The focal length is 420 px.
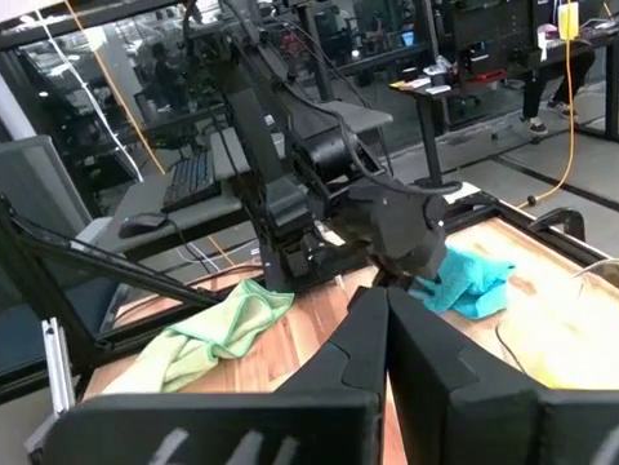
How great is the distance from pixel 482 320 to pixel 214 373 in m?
0.370

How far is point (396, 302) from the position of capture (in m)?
0.092

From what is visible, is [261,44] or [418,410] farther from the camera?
[261,44]

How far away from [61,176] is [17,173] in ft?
0.482

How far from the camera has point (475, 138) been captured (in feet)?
12.258

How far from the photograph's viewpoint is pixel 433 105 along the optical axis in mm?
2878

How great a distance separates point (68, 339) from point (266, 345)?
0.307 m

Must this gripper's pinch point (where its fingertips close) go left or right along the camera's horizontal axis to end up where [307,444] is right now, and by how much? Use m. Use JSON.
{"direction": "left", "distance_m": 0.021}

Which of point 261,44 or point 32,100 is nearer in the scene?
point 261,44

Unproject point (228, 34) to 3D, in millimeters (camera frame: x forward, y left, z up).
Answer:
(522, 98, 243)

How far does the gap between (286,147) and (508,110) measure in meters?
3.970

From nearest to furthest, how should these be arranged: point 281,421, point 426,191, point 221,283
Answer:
point 281,421
point 426,191
point 221,283

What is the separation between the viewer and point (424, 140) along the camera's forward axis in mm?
2917

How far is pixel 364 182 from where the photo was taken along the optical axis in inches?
17.40

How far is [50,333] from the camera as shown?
2.117 feet

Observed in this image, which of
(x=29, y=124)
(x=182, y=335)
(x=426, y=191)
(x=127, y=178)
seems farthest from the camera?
(x=127, y=178)

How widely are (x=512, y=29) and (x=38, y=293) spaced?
8.253 ft

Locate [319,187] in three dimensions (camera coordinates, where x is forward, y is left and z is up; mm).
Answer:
(464, -12, 49)

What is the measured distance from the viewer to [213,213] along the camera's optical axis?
1.050 m

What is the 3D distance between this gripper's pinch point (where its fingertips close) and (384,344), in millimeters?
35

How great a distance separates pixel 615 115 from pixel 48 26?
4439 millimetres

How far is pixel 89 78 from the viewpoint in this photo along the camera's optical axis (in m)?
3.613

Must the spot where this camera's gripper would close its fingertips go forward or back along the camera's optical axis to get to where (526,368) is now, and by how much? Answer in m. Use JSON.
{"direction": "forward", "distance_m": 0.325}

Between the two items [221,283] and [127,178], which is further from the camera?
[127,178]

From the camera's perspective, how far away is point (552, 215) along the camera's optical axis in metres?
0.630

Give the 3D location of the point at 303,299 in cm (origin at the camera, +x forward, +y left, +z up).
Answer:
(68.7, 0.8, -10.9)

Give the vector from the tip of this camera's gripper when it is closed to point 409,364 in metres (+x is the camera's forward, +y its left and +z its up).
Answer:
(-0.031, 0.002, -0.006)
